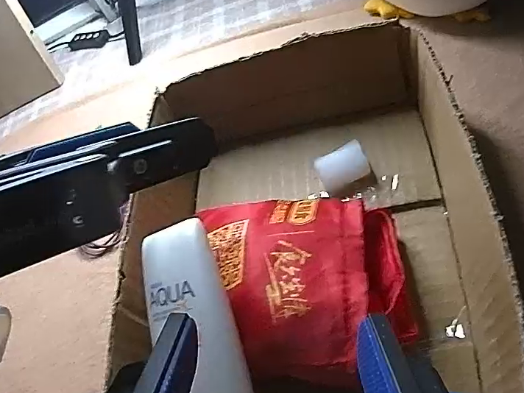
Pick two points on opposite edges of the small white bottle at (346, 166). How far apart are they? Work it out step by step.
Physical size ≈ 2.9 cm
Edges: (321, 180), (365, 157)
Size in the image = √((365 − 321)² + (180 − 157)²) = 50 px
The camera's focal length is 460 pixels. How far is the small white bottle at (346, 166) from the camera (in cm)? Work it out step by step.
Distance = focal length × physical size ÷ size in the image = 460 × 2.9 ÷ 50 = 26.7 cm
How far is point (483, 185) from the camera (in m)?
0.175
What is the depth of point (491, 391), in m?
0.169
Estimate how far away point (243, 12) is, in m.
0.432
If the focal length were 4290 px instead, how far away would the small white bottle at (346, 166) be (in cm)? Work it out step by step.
Distance = focal length × physical size ÷ size in the image = 4290 × 2.9 ÷ 50 = 248.8 cm
